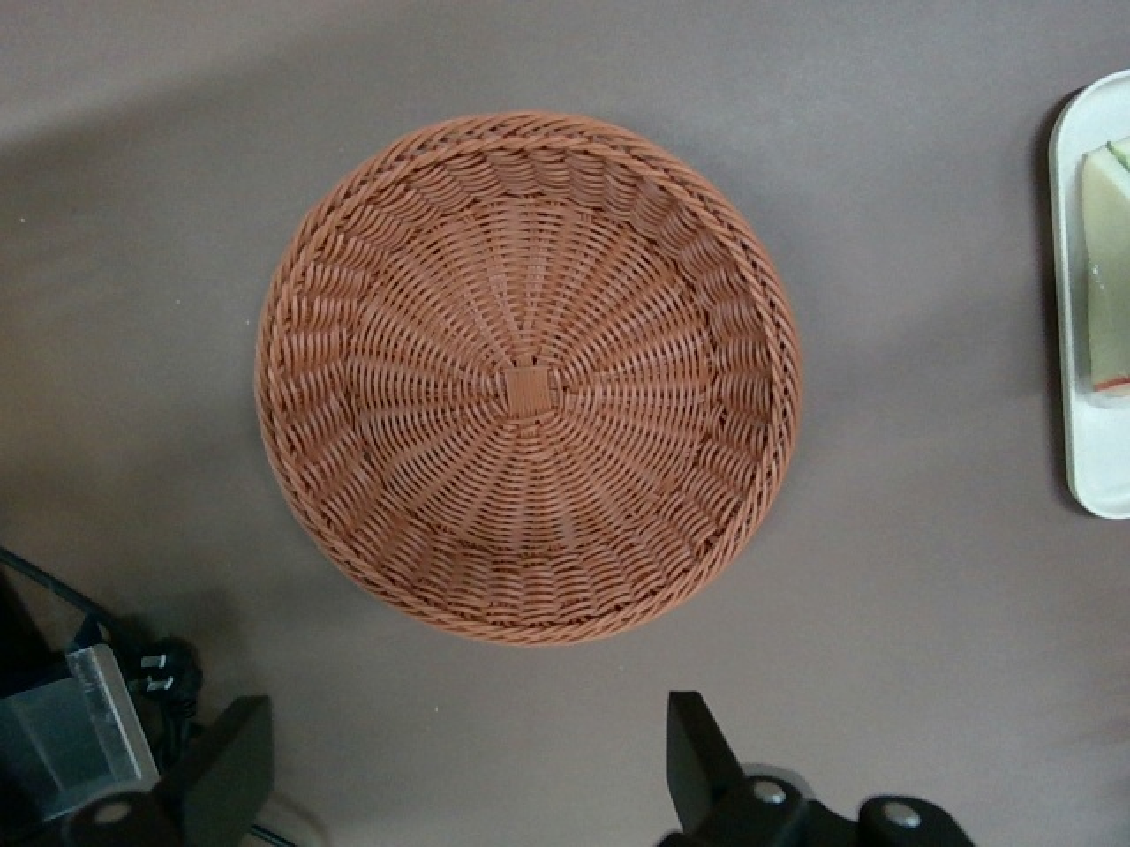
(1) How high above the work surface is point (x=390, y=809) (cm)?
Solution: Measured up from the work surface, point (x=390, y=809) is at 0.0 centimetres.
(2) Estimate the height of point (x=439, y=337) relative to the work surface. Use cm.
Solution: Measured up from the work surface, point (x=439, y=337) is at 1.5 centimetres.
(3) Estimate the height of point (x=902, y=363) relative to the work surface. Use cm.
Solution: Measured up from the work surface, point (x=902, y=363) is at 0.0 centimetres.
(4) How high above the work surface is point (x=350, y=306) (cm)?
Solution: Relative to the work surface, the height of point (x=350, y=306) is 2.1 centimetres.
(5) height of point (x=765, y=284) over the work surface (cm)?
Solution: Point (x=765, y=284) is 5.7 centimetres above the work surface.
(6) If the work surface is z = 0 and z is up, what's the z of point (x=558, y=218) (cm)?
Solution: Measured up from the work surface, point (x=558, y=218) is at 1.6 centimetres.
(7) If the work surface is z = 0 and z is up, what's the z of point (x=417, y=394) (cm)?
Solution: Relative to the work surface, the height of point (x=417, y=394) is 1.5 centimetres.
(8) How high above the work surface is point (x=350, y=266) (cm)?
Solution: Relative to the work surface, the height of point (x=350, y=266) is 3.4 centimetres.
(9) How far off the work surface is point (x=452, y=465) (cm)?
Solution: Point (x=452, y=465) is 1.5 centimetres above the work surface.
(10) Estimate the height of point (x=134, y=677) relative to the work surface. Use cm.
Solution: Relative to the work surface, the height of point (x=134, y=677) is 3.2 centimetres.
